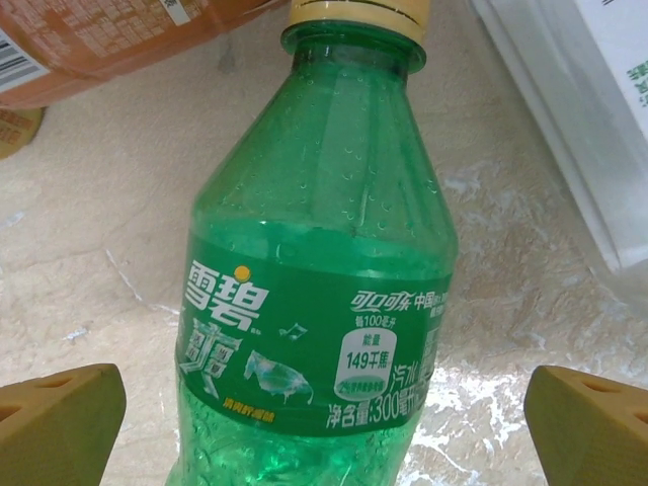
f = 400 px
Question: depth of point 472,465 relative to point 288,208, how much more
Use cm. Return JSON.
Answer: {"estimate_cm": 6}

Question: Is point 478,133 more remote from the camera than point 220,294? Return JSON.
Answer: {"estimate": true}

Question: What's the distance to point 237,294 from the camera position (cm)? Return JSON.
Answer: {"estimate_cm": 7}

Question: Could you check which is nearer to the camera, point 123,55 or point 475,228? Return JSON.
Answer: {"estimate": "point 123,55"}

